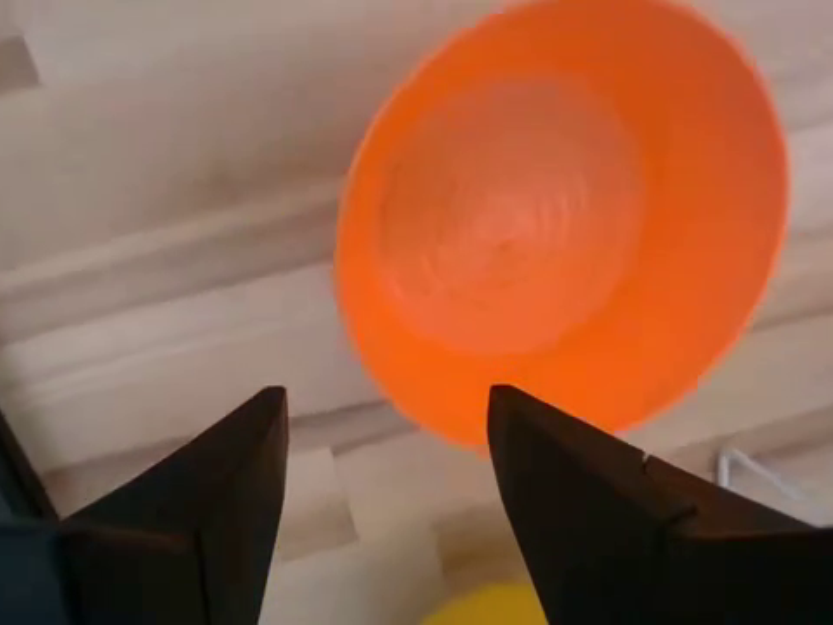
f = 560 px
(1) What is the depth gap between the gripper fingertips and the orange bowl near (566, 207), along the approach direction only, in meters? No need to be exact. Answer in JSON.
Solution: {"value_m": 0.09}
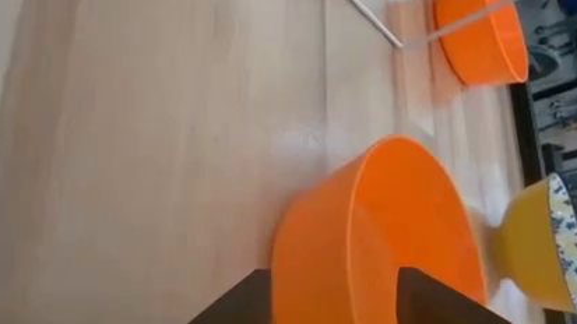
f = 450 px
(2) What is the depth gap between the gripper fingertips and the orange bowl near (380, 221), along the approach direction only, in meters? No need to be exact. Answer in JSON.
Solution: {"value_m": 0.12}
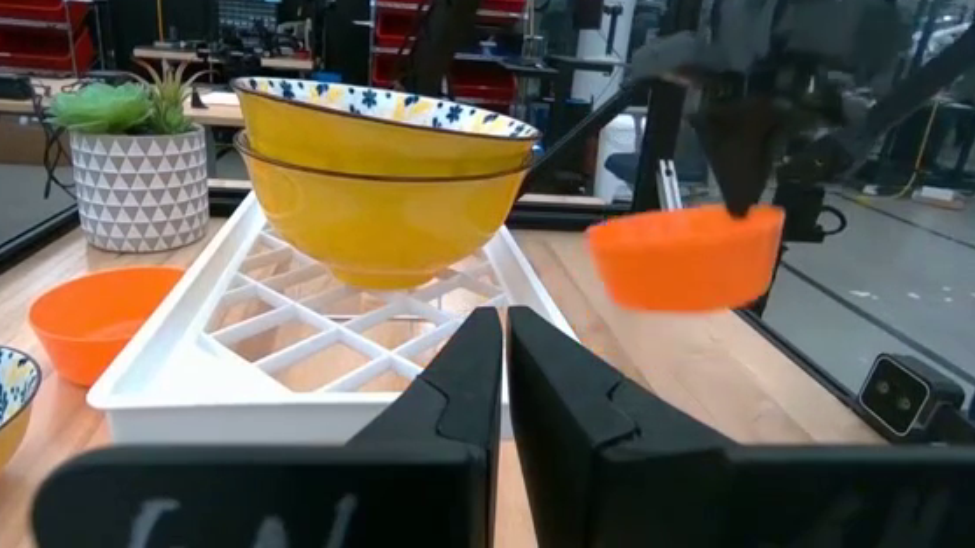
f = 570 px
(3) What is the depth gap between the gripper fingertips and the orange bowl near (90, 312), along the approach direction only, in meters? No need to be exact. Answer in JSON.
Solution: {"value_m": 0.29}
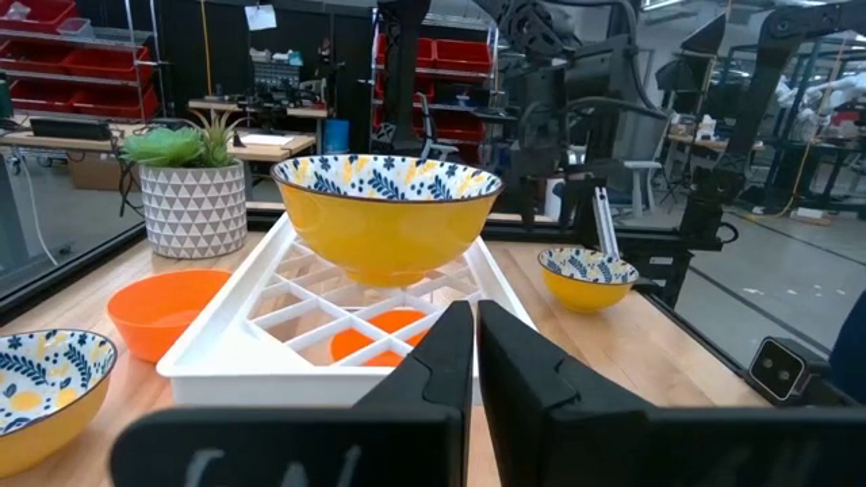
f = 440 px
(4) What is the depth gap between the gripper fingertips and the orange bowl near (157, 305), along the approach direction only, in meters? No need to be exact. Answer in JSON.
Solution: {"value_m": 0.29}
